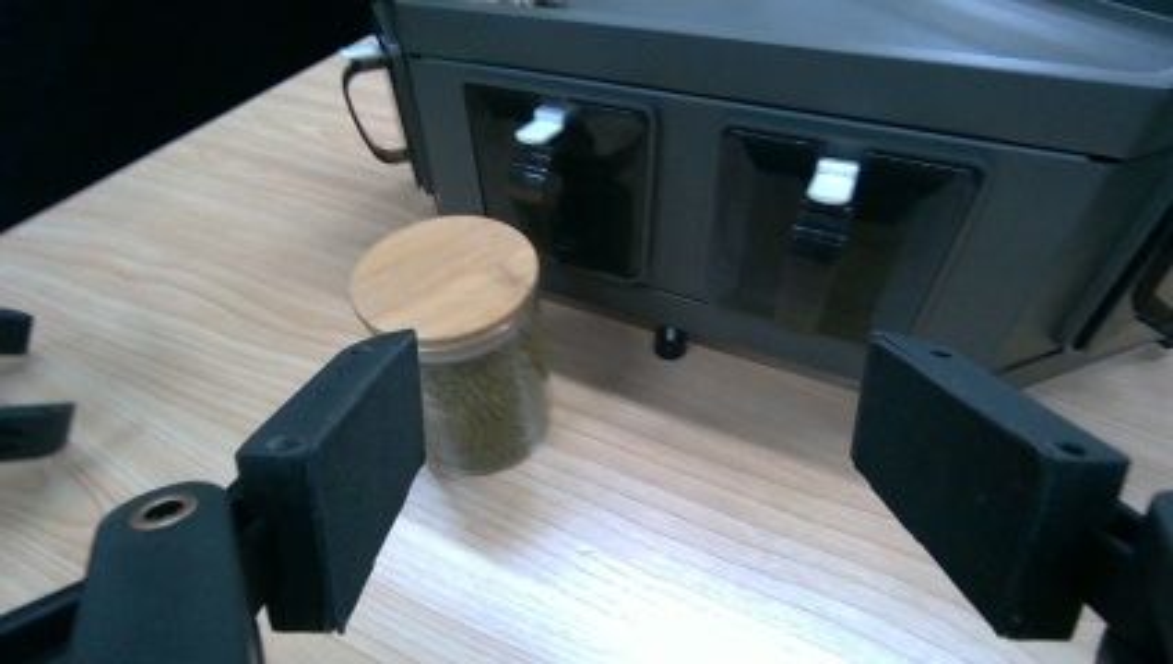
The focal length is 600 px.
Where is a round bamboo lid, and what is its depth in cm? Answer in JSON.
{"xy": [446, 280], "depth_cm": 21.3}
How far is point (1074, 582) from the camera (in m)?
0.07
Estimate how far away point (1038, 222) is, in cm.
18.6
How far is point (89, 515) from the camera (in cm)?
25.1
